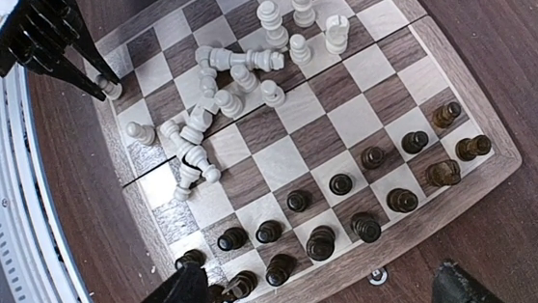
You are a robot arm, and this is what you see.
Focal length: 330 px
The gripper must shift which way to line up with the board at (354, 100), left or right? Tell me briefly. My answer: right.
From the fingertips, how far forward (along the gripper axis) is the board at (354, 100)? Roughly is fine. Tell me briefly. 6 inches.
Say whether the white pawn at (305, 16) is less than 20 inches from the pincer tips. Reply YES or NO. YES
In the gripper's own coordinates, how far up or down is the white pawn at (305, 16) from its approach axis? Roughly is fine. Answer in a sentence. It's 2 inches up in the gripper's frame.
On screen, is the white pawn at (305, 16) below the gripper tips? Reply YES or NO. NO.
